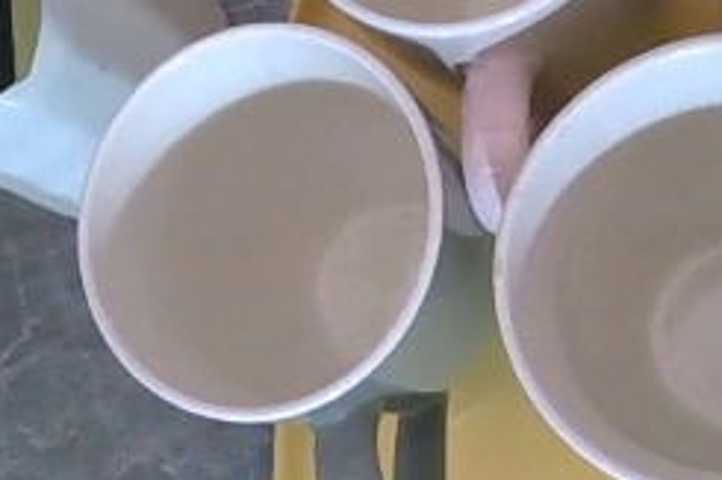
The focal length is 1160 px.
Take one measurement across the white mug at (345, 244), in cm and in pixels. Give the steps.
Actual size ≈ 7.2 cm
Edge pixels: (204, 415), (437, 135)
Size in the image = √((437 − 204)² + (415 − 135)²) = 364 px
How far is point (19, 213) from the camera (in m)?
0.382
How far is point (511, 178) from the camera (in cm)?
22.8
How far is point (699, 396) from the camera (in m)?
0.288
